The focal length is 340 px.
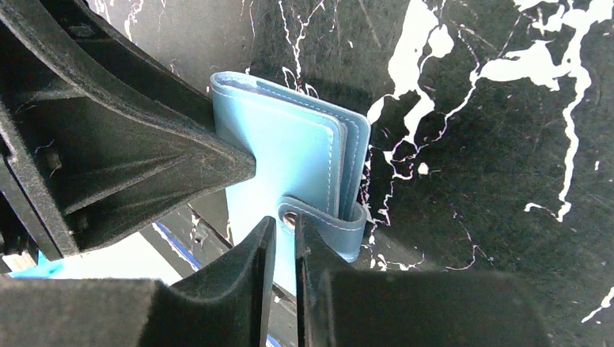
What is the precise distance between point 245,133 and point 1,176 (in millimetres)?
85

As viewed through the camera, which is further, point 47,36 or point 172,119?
point 172,119

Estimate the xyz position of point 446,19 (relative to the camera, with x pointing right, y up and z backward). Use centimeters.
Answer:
(4.0, 4.4, -9.9)

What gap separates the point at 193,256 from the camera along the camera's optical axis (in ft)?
1.04

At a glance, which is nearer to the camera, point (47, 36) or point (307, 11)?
point (47, 36)

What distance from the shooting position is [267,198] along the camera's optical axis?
16.8 cm

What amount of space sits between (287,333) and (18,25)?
251mm

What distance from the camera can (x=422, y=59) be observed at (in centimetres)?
10.8

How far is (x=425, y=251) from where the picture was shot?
14.1cm

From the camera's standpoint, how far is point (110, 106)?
0.10 metres

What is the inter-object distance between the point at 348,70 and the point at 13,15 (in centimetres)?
9.5

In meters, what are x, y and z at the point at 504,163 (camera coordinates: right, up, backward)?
(0.061, 0.003, -0.106)

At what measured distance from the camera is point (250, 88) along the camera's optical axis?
0.15m

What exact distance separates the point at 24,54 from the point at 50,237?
6.1cm

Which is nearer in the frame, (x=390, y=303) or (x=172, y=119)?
(x=390, y=303)

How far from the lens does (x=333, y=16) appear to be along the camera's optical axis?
121mm

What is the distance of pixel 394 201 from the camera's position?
0.14 metres

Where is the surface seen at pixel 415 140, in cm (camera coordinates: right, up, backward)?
(3.8, 1.2, -12.2)

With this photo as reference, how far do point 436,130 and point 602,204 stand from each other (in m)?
0.05

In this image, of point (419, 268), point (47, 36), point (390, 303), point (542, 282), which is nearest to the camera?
point (390, 303)

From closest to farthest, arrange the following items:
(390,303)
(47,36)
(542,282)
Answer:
1. (390,303)
2. (47,36)
3. (542,282)

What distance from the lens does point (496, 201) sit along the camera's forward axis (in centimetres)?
11.3
